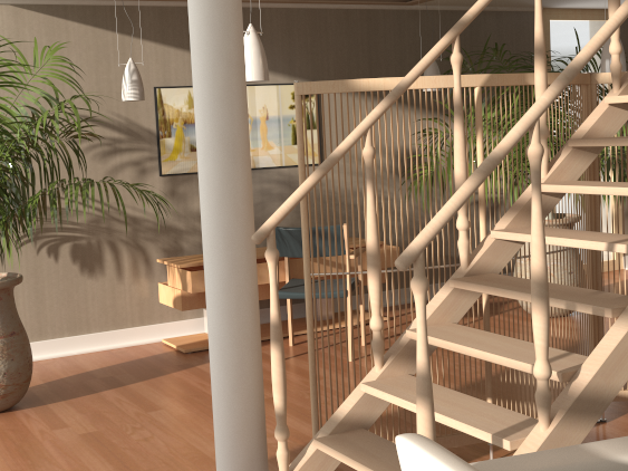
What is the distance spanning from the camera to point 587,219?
4555 mm

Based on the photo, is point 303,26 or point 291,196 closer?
point 291,196

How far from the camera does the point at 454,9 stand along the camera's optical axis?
8114 millimetres

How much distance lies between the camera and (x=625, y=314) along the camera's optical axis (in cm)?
309

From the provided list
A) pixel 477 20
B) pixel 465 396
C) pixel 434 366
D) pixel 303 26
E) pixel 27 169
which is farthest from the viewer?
pixel 477 20

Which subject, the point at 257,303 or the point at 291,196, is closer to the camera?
the point at 291,196

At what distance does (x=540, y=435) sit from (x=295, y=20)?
511 centimetres

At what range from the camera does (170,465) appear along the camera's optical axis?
4417mm

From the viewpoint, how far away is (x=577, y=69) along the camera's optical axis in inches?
113

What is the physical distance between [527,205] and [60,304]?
12.6ft

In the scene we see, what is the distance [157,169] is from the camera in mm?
7030

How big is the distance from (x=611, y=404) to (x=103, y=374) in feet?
10.0

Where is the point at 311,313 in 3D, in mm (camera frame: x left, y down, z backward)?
(9, 316, -4058)

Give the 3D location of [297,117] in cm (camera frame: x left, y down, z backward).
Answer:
(7, -47, -397)

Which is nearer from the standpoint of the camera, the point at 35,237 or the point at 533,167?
the point at 533,167

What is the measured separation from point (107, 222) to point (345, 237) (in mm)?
1785

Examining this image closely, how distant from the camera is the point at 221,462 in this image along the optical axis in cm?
381

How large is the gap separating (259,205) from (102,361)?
1.68 metres

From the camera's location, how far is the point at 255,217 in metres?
7.42

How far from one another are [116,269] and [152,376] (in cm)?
114

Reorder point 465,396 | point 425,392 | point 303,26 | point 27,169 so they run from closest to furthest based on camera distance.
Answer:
point 425,392 → point 465,396 → point 27,169 → point 303,26

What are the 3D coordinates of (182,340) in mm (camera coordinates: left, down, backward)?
(917, 733, -6924)

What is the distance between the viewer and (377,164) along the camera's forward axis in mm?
7889
